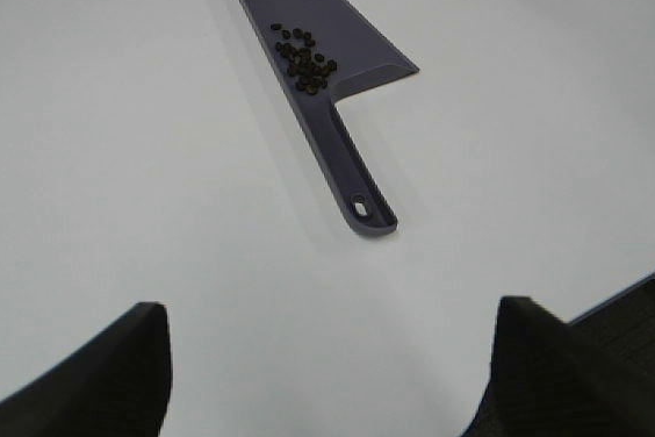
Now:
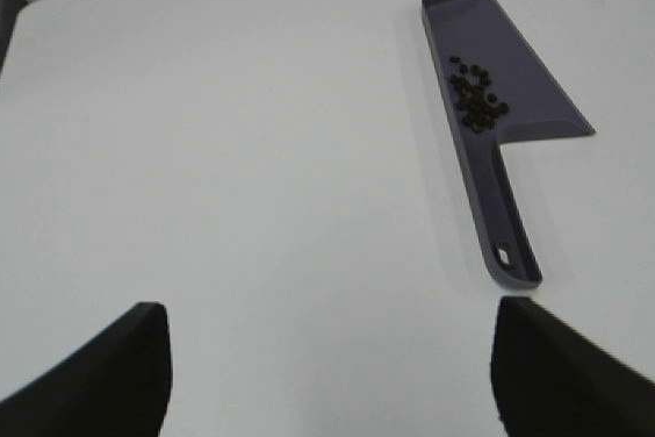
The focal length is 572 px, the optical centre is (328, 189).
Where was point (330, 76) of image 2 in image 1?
[153, 69]
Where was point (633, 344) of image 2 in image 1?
[487, 257]
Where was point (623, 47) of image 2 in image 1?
out of view
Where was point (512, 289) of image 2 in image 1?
[374, 238]
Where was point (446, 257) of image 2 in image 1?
[307, 224]
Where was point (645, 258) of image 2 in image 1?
[483, 176]
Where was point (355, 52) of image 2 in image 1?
[174, 40]
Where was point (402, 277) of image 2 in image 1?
[269, 255]
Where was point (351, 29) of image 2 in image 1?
[164, 16]
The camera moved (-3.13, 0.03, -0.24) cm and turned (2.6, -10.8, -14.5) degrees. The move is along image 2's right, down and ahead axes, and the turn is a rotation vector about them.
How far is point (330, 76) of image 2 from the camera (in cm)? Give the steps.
Match in image 1: (153, 69)
Lens distortion: small
Corrected for the turn = (153, 69) rotated by (-2.6, 10.8, 14.5) degrees = (296, 74)
Parallax in x = 296 - 330 = -34 px
Pixels from centre = 296 - 328 = -32 px
Depth = (focal length · move right - pixels from centre · move ahead) / parallax = (572 · (-3.13) - (-32) · (-0.24)) / (-34) = (-1790.36 - 7.68) / (-34) = -1798.04 / (-34) = 52.9 cm
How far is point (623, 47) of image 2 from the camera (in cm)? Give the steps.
Match in image 1: out of view, so can't triangulate
Depth by eye ≈ 54.2 cm
